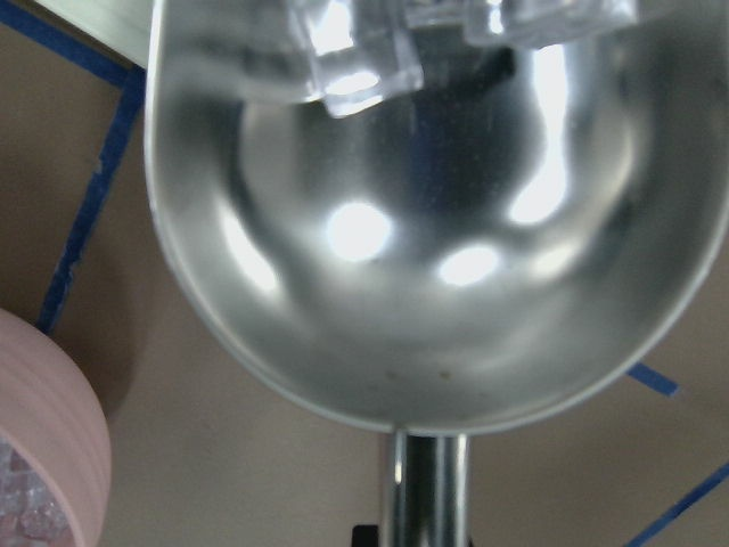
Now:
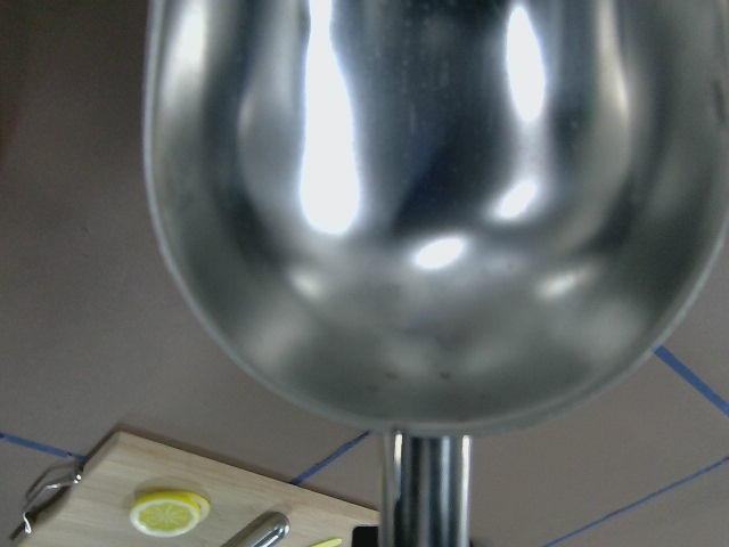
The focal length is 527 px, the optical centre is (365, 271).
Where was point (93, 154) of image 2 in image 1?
[214, 358]
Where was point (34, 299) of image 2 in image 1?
[166, 497]
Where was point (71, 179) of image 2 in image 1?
[195, 383]
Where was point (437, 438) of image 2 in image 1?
moved
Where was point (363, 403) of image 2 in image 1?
moved
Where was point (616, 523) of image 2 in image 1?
out of view
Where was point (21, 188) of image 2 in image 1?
[153, 395]
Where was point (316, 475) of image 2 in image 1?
out of view
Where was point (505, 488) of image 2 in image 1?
out of view
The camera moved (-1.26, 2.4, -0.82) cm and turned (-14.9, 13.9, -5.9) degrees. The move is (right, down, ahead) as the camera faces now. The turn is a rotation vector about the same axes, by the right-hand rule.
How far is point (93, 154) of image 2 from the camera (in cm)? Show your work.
In image 1: (214, 358)
Lens distortion: small
Without the rotation = (214, 358) rotated by (14.9, -13.9, 5.9) degrees = (61, 197)
Disparity in y = 197 - 154 = 43 px
Pixels from centre = 197 - 271 = -74 px
Depth = (focal length * move down - pixels from centre * move ahead) / disparity = (527 * 2.4 - (-74) * (-0.82)) / 43 = (1264.8 - 60.68) / 43 = 1204.12 / 43 = 28.0 cm
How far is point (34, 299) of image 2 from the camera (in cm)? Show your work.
In image 1: (166, 497)
Lens distortion: small
Without the rotation = (166, 497) rotated by (14.9, -13.9, 5.9) degrees = (6, 338)
Disparity in y = 338 - 299 = 39 px
Pixels from centre = 338 - 271 = 67 px
Depth = (focal length * move down - pixels from centre * move ahead) / disparity = (527 * 2.4 - 67 * (-0.82)) / 39 = (1264.8 - (-54.94)) / 39 = 1319.74 / 39 = 33.8 cm
